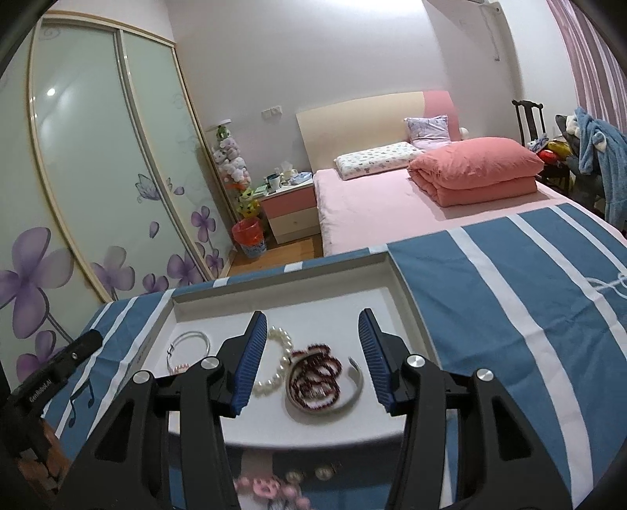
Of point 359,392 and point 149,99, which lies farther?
point 149,99

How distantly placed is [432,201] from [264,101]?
1648 mm

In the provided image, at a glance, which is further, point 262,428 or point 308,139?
point 308,139

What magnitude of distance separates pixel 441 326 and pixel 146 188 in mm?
1568

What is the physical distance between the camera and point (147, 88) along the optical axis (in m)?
1.113

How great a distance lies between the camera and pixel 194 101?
1.741 m

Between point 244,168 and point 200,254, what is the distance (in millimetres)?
853

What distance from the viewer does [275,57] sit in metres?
1.582

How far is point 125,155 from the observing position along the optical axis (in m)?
0.992

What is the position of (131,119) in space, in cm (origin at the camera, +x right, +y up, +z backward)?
(-114.1, 84.9, -100.9)

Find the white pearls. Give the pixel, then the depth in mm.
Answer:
[281,365], 222 mm

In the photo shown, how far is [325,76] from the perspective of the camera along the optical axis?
1.688m

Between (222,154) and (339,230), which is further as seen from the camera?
(222,154)

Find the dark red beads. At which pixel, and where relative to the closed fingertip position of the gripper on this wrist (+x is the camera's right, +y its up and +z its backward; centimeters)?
(317, 372), offset (0.3, -6.9, -7.1)

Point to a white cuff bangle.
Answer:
(359, 383)

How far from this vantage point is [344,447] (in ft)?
0.405

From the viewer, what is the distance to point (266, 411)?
0.592 ft

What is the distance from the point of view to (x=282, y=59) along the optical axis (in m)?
1.594

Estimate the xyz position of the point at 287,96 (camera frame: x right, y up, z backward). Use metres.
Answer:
(-0.221, 1.383, -1.783)

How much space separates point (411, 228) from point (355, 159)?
0.999m
